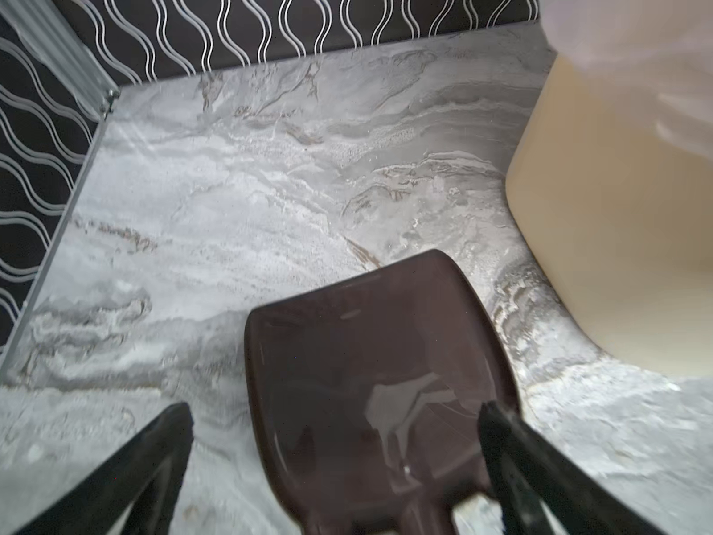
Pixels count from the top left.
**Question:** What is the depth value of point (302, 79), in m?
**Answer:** ~0.365 m

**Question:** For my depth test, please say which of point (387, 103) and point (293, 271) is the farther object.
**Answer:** point (387, 103)

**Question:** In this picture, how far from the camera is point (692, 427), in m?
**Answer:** ~0.194 m

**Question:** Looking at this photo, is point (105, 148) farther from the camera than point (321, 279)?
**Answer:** yes

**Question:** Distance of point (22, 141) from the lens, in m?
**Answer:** ~0.298 m

